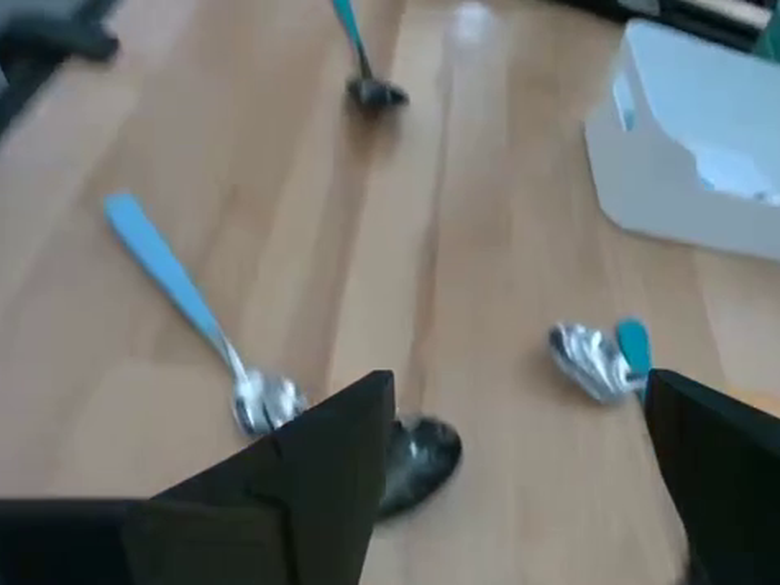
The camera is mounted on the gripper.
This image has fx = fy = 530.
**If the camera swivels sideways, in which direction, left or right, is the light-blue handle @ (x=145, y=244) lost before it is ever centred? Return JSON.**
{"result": "right"}

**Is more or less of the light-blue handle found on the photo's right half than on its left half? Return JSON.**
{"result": "less"}

